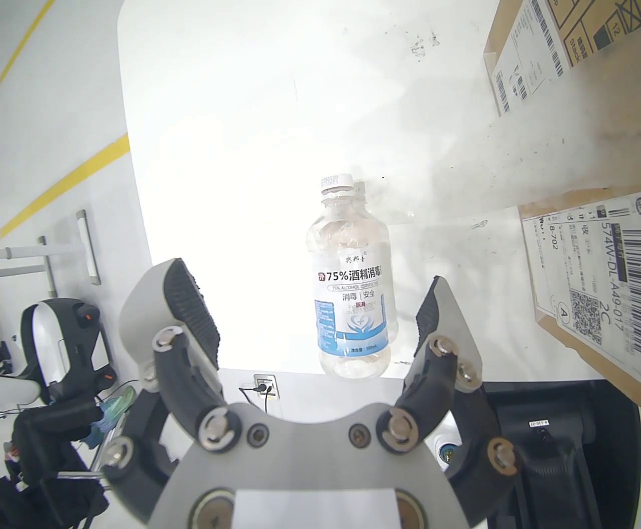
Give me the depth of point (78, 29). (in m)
1.221m.

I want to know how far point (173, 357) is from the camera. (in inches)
3.1in.

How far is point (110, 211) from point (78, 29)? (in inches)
46.1in.

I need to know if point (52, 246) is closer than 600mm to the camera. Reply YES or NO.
NO.

